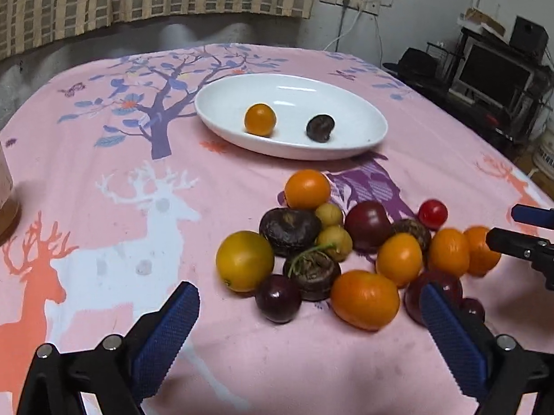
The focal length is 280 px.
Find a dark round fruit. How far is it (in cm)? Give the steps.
Position in the image: (279, 301)
Edges: (259, 285), (298, 311)
Apparent size = √((298 − 259)² + (311 − 285)²) = 47 px
True size ≈ 2.7 cm
Depth = focal length × true size ÷ apparent size = 280 × 2.7 ÷ 47 = 16.1 cm
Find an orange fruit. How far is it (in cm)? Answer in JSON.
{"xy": [366, 299], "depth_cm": 14.6}
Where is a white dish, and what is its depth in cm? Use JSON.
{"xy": [296, 99], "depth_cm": 41.5}
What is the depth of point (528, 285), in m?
0.21
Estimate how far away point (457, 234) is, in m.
0.20
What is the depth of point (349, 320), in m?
0.15
